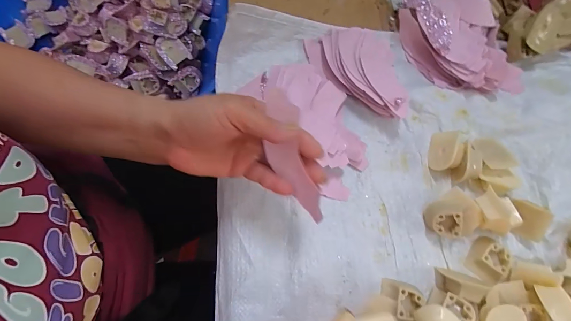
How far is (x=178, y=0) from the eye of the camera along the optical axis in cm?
56.4

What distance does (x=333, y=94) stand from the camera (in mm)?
387

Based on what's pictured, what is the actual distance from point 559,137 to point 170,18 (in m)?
0.61

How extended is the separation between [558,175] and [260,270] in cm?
38.3

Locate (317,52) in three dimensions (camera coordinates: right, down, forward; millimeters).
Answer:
(43, -147, 416)

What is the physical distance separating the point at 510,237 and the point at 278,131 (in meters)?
0.32

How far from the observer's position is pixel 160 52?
52.0 cm

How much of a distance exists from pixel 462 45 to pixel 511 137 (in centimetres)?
13.5

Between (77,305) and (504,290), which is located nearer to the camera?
(77,305)

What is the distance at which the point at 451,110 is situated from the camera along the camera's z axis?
403mm

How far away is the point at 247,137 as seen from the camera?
0.28m

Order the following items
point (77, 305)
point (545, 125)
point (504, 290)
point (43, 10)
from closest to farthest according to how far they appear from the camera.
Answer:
point (77, 305) → point (504, 290) → point (545, 125) → point (43, 10)

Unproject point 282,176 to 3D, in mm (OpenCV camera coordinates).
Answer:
(-2, 14, 281)

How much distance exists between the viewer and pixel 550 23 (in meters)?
0.39

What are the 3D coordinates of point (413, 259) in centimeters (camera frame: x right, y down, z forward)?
(14.7, 11.4, 35.3)

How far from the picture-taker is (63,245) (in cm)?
22.7

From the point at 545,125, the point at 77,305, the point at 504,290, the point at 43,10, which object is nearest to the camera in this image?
the point at 77,305

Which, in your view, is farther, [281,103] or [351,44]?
[351,44]

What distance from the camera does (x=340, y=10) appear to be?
0.44 metres

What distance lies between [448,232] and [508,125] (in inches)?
6.72

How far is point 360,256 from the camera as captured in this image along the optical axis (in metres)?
0.35

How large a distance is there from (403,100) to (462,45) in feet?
0.39

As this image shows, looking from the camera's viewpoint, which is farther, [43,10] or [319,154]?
[43,10]
